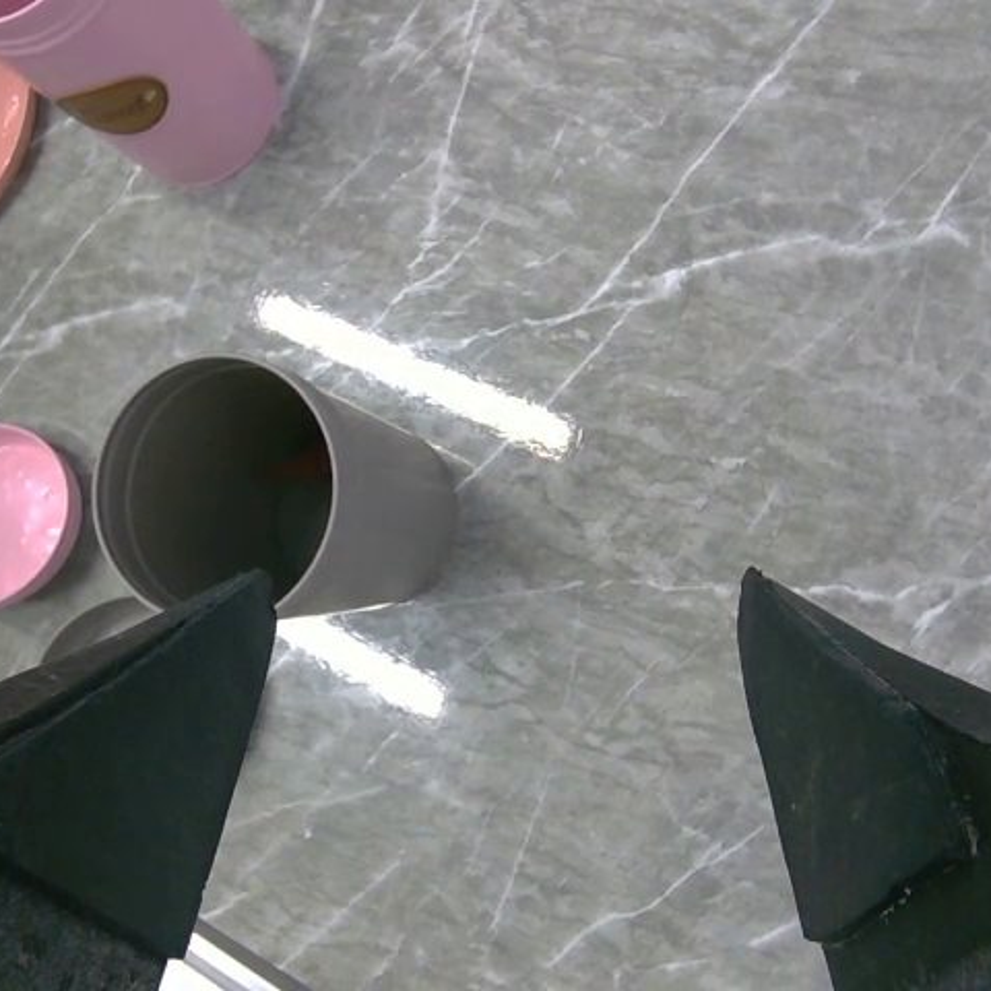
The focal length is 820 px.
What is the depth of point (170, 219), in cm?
50.1
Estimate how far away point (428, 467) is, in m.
0.418
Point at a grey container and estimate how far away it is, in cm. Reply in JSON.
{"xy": [190, 510], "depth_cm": 37.2}
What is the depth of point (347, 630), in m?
0.454
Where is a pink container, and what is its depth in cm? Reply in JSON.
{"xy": [168, 77], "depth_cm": 41.1}
